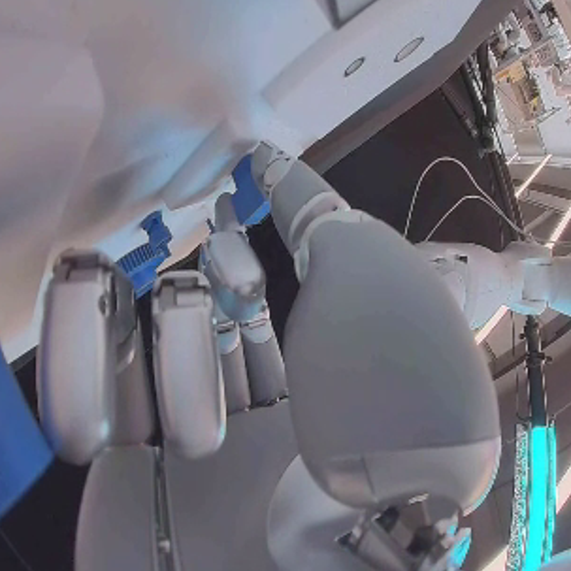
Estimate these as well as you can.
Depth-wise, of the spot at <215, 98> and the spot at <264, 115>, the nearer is the spot at <215, 98>.
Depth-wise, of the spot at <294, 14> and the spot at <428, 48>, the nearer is the spot at <294, 14>.
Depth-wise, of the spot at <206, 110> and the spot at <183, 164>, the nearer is the spot at <206, 110>.
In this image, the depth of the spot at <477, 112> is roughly 480 mm.
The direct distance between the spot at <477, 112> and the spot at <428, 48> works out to 567 mm.
